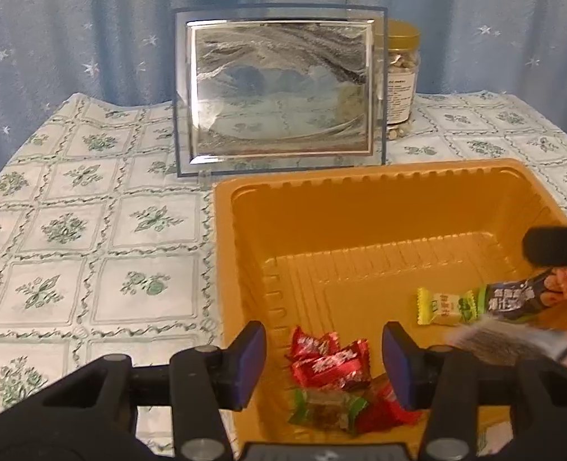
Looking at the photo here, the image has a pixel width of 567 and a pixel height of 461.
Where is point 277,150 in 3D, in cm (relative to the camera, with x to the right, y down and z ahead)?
(-0.6, -8.1, 42.1)

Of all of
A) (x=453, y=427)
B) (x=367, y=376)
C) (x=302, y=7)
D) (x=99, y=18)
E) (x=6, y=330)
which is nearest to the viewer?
(x=453, y=427)

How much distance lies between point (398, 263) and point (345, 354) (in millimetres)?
112

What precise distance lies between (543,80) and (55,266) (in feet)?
3.017

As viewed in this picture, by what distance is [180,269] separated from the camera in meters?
0.334

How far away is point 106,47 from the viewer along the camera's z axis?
549 mm

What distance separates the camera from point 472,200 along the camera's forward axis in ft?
1.116

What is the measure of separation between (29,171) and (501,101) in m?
0.714

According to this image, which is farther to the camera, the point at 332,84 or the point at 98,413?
the point at 332,84

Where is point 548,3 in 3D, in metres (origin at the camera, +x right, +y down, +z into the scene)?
(0.510, -0.453, 0.609)

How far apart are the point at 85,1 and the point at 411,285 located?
56.7cm

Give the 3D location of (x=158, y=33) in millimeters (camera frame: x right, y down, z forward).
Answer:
(-193, -290, 556)

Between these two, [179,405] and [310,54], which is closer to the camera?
[179,405]

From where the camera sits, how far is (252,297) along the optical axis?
10.50 inches

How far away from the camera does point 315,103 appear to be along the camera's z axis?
0.408m

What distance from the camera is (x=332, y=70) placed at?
0.397 m

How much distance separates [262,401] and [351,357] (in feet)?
0.249

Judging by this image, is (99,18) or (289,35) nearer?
(289,35)

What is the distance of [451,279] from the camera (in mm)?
322

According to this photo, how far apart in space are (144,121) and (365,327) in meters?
0.418

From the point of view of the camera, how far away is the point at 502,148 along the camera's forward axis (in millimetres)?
491

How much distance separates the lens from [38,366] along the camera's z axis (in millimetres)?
260

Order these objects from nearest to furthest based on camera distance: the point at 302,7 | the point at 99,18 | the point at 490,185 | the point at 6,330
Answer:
the point at 6,330 < the point at 490,185 < the point at 302,7 < the point at 99,18
